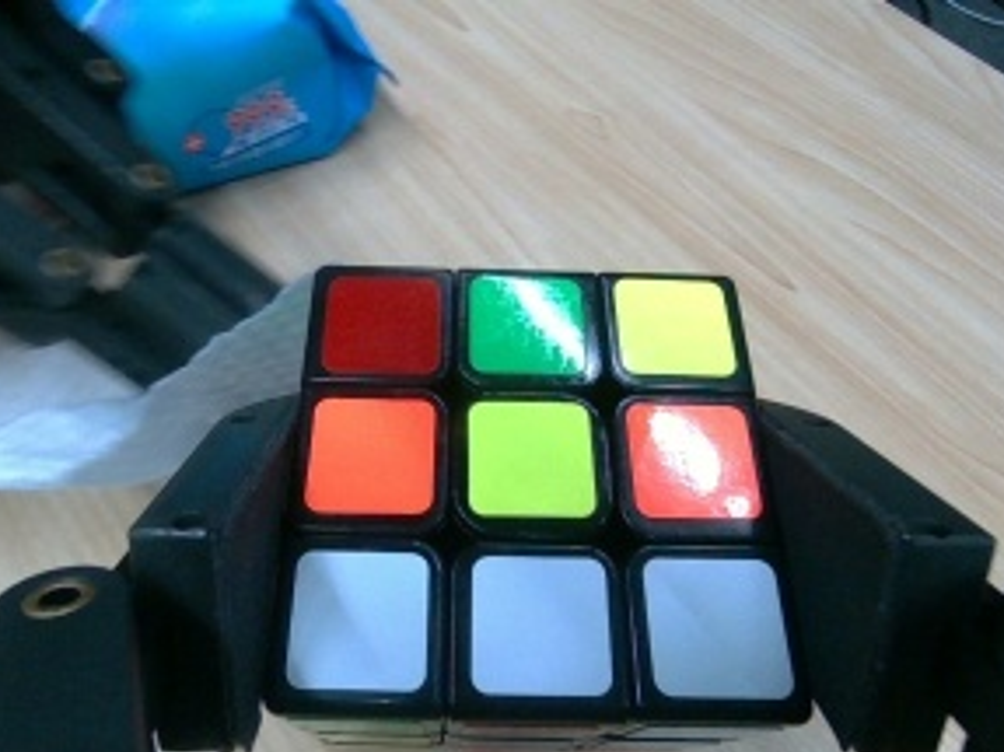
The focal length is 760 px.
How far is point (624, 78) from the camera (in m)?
0.318
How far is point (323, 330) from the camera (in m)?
0.086
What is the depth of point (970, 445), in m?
0.235
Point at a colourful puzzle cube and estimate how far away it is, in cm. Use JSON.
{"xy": [533, 491], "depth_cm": 7.8}
